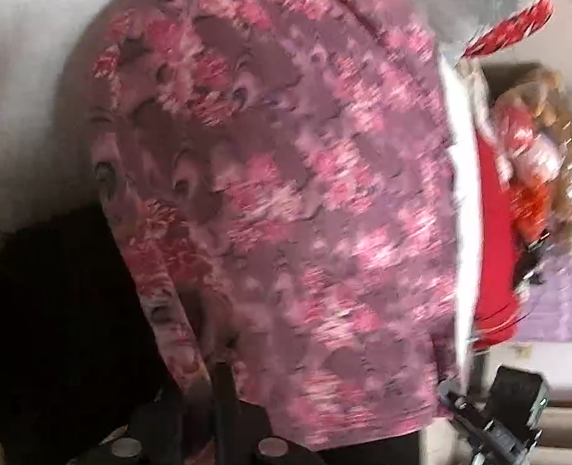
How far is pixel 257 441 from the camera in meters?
0.080

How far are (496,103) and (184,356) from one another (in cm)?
120.7

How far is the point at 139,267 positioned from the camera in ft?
0.387

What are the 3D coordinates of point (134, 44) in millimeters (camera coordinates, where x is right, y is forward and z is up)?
(-71, 166, 99)

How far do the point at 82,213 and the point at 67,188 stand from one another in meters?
0.019

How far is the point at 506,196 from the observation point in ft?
3.327

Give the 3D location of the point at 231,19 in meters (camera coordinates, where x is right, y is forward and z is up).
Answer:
(-0.025, 0.200, 0.128)

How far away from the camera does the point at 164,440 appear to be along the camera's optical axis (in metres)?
0.074

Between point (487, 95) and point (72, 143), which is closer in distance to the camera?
point (72, 143)

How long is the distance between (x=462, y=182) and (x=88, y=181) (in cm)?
56.4

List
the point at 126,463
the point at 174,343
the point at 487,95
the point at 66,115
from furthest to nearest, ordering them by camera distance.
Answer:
the point at 487,95 → the point at 66,115 → the point at 174,343 → the point at 126,463

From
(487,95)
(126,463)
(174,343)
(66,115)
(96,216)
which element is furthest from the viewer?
(487,95)

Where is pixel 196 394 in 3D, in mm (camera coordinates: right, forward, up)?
(-25, 102, -48)

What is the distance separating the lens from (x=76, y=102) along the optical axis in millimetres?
160

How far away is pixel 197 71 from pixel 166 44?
0.023 metres

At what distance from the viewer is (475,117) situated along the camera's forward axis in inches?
34.47

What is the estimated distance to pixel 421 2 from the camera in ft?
1.730

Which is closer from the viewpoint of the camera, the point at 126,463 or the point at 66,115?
the point at 126,463

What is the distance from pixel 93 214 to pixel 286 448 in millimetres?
168

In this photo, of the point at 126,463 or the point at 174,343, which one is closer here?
the point at 126,463

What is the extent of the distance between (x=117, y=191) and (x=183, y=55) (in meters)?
0.103

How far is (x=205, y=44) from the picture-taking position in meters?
0.194

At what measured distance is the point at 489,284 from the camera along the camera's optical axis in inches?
39.65
